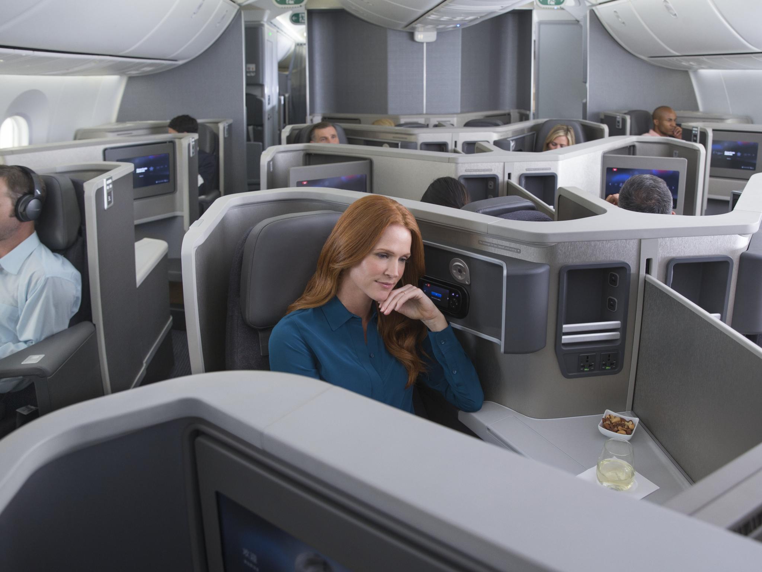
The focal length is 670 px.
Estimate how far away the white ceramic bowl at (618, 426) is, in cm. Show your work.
Endpoints: (599, 421), (635, 431)
Actual size ≈ 9.1 cm
Apparent size = √((635 - 599)² + (431 - 421)²) = 37 px
Depth = focal length × actual size / apparent size = 670 × 9.1 / 37 = 164.8 cm
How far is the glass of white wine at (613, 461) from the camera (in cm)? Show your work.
Endpoints: (615, 438), (615, 490)
Actual size ≈ 11.2 cm
Apparent size = 490 - 438 = 52 px
Depth = focal length × actual size / apparent size = 670 × 11.2 / 52 = 144.3 cm
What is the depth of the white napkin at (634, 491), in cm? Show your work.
Endpoints: (576, 476), (659, 488)
Actual size ≈ 18.0 cm
Apparent size = √((659 - 576)² + (488 - 476)²) = 84 px
Depth = focal length × actual size / apparent size = 670 × 18.0 / 84 = 143.6 cm
